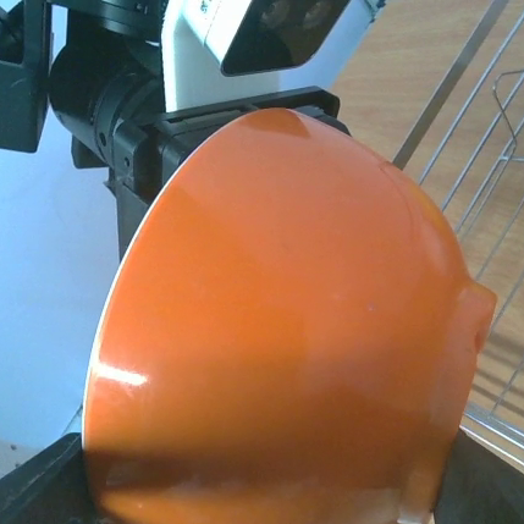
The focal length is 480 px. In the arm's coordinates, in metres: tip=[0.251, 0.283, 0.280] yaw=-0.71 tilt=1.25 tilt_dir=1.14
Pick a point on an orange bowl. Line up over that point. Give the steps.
Orange bowl: at (297, 318)
Going straight down, the gripper lands at: (265, 459)
Offset right in the picture: about 0.025 m
Offset up in the picture: about 0.012 m
Picture right, in the arm's axes = (cos(yaw), sin(yaw)) = (cos(-0.71), sin(-0.71)) = (0.758, -0.652)
Picture up, in the arm's axes = (-sin(yaw), cos(yaw)) = (0.652, 0.758)
Move = offset right * picture right + offset up * picture up = 0.025 * (0.758, -0.652) + 0.012 * (0.652, 0.758) = (0.027, -0.007) m
Goal = tip + move = (0.251, 0.283) + (0.027, -0.007) = (0.278, 0.276) m
Distance to move = sqrt(0.027^2 + (-0.007)^2) = 0.028 m
Lined up before the move (within 0.02 m)? 0.028 >= 0.02, so no
